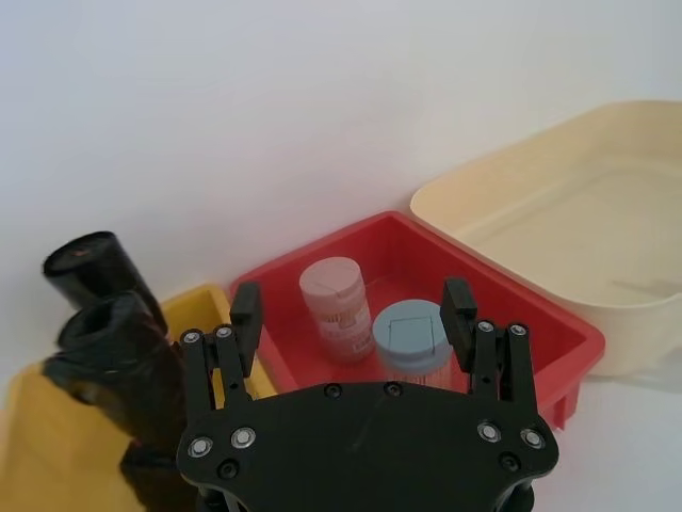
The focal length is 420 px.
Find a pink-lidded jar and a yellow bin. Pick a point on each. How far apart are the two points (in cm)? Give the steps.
Pink-lidded jar: pixel (333, 285), depth ≈ 32.8 cm
Yellow bin: pixel (62, 450), depth ≈ 34.2 cm
Difference across the image ≈ 26.2 cm
Depth difference = 34.2 - 32.8 = 1.4 cm
Straight-line distance = sqrt(difference across the image^2 + depth difference^2) = sqrt(26.2^2 + 1.4^2) = 26.2 cm
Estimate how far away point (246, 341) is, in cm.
15.2
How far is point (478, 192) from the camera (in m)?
0.480
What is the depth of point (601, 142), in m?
0.530
